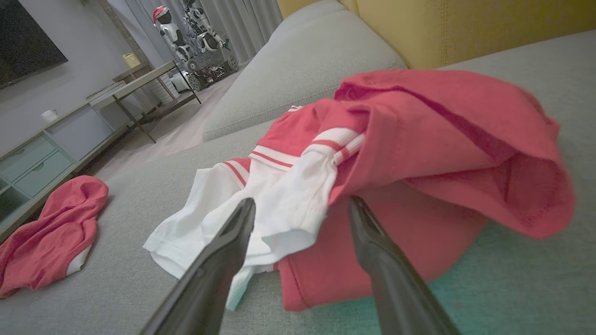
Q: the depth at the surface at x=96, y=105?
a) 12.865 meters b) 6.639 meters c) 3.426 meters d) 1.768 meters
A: d)
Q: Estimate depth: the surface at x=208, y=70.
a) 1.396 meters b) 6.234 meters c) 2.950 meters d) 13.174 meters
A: c)
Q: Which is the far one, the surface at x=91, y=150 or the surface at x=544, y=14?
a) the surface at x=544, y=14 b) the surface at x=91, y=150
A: b)
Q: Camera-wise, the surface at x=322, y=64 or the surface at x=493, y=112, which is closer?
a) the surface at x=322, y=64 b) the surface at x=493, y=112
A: b)
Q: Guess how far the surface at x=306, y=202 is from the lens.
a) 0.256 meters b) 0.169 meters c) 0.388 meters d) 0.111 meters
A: d)
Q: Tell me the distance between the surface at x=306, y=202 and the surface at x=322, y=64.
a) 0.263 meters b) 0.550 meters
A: b)
